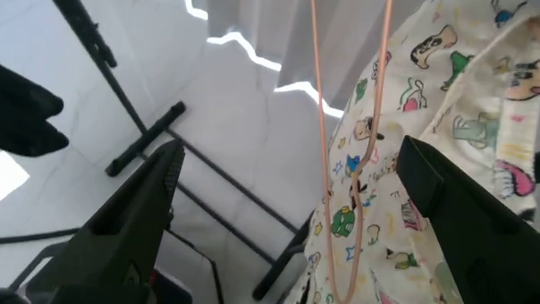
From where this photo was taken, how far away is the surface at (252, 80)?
131.2 cm
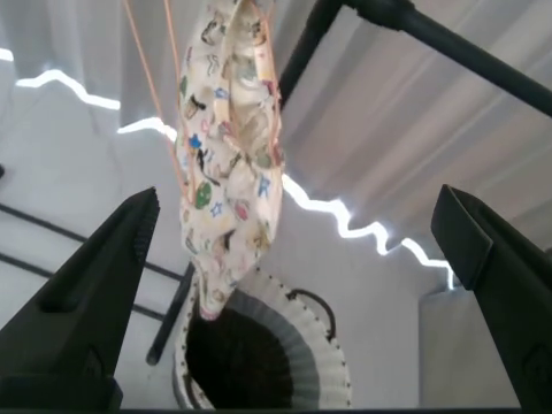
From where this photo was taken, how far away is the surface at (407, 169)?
124.1 cm
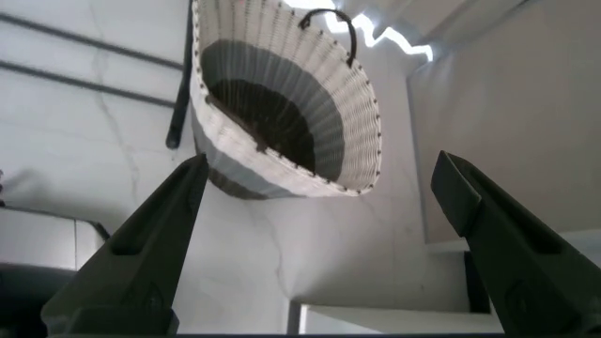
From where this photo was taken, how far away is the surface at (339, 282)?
103.1 cm
